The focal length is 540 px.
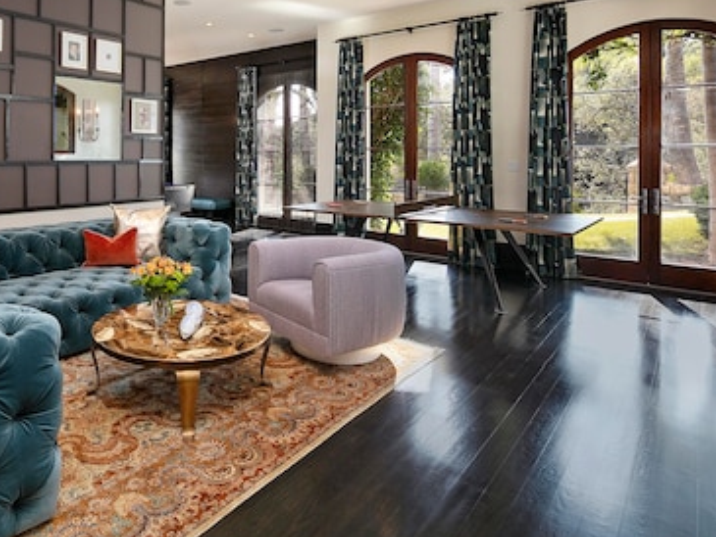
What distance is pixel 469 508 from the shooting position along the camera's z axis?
7.16 feet

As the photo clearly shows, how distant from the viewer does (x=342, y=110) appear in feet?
23.8

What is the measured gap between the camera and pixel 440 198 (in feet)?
20.4

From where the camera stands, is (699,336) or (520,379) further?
(699,336)

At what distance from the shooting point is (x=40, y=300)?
10.1 ft

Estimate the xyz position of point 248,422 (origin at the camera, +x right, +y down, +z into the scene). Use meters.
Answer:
(-0.54, 0.72, 2.65)

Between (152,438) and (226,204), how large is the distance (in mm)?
6983

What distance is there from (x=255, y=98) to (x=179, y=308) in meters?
6.48

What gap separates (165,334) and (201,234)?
5.68 feet

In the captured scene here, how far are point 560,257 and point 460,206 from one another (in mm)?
1173

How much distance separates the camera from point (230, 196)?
9.16 meters

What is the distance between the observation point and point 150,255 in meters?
4.16

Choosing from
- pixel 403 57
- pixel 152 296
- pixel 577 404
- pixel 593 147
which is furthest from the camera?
pixel 403 57

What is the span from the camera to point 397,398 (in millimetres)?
3045

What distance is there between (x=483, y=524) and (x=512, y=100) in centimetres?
501

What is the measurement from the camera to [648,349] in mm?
3985

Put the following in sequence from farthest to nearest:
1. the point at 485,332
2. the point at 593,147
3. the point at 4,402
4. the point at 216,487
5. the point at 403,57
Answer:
1. the point at 403,57
2. the point at 593,147
3. the point at 485,332
4. the point at 216,487
5. the point at 4,402

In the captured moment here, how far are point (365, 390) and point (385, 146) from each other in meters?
4.77

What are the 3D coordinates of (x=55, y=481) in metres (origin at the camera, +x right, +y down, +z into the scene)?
(-1.04, 0.72, 1.83)

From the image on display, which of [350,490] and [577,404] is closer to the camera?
[350,490]

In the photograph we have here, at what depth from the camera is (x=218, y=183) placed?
931 centimetres

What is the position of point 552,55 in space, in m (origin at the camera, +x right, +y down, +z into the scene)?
(1.97, -2.22, 5.70)

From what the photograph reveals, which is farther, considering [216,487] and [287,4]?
[287,4]
